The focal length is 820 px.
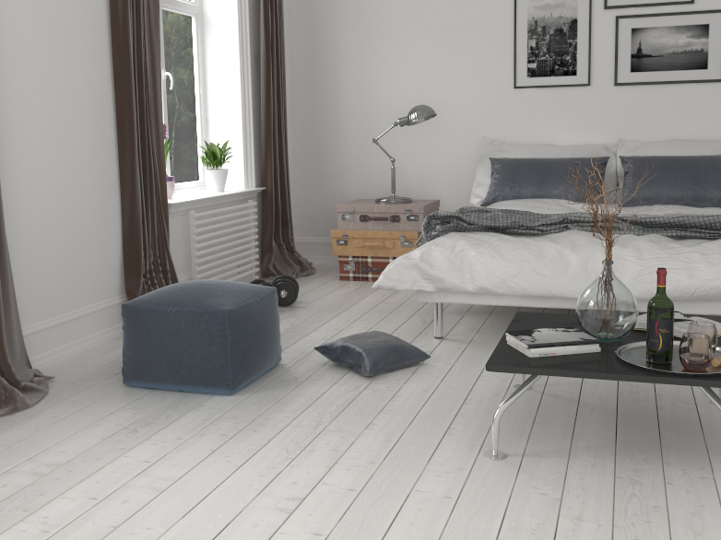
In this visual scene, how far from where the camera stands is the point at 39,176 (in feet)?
12.5

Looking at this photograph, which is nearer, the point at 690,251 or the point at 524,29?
the point at 690,251

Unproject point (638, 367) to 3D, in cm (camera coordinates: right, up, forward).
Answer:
(87, -30, 257)

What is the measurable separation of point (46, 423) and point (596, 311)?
206cm

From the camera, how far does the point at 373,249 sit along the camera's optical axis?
583 cm

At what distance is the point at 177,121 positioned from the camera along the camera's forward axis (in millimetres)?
5623

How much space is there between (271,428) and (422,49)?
399 cm

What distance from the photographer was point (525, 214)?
14.9 feet

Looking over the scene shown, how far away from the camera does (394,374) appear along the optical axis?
363 centimetres

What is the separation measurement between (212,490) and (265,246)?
364 centimetres

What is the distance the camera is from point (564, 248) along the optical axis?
12.8 feet

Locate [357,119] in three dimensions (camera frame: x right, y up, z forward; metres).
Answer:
(-0.03, 1.20, 6.45)

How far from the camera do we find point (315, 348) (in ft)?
12.5

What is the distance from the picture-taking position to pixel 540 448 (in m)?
2.77

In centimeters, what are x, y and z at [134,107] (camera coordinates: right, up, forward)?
(-121, 87, 434)

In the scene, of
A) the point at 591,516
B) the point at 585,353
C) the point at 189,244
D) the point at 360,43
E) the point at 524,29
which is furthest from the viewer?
the point at 360,43

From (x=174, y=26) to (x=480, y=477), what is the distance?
4.13 m

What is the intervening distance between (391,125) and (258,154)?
108 centimetres

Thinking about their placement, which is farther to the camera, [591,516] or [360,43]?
[360,43]

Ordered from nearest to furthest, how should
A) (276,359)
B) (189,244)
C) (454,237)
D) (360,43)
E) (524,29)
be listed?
1. (276,359)
2. (454,237)
3. (189,244)
4. (524,29)
5. (360,43)

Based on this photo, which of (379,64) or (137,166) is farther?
(379,64)

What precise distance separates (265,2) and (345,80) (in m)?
0.92

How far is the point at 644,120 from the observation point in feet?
19.0
